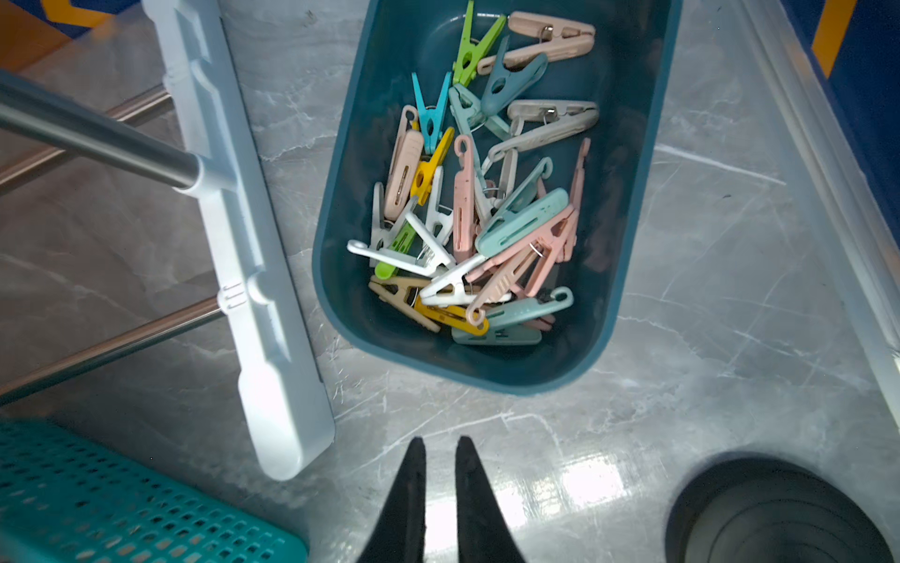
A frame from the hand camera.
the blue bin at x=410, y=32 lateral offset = left by 2.3 cm
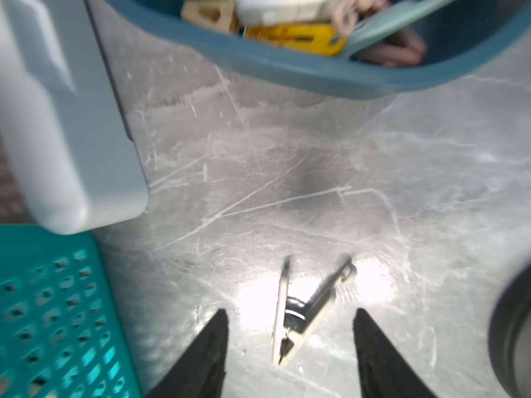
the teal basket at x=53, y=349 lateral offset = left by 11.8 cm
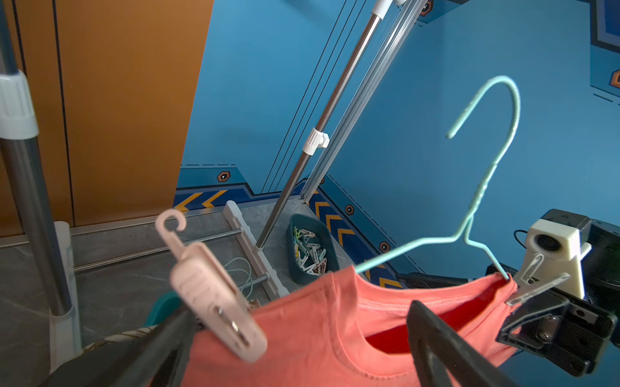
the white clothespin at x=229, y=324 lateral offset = left by 3.4 cm
